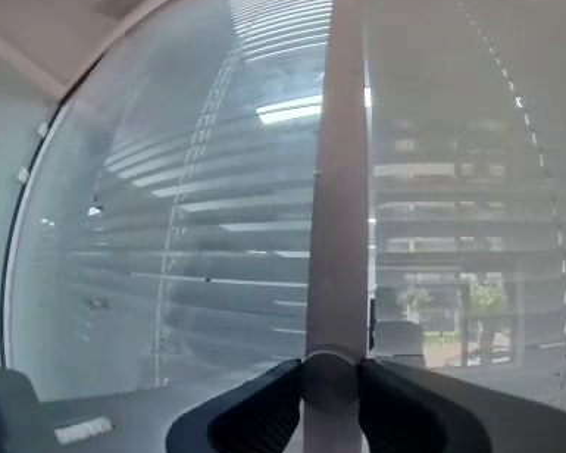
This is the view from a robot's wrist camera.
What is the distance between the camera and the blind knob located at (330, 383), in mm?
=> approximately 89 millimetres
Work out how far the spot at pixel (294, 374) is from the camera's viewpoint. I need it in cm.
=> approximately 9.1 centimetres
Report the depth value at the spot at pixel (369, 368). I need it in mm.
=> approximately 77 millimetres
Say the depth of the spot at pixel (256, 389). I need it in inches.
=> approximately 2.8 inches
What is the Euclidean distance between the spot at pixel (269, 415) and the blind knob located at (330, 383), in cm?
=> approximately 3.3 centimetres
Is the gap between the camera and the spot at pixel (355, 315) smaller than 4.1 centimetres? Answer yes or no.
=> no
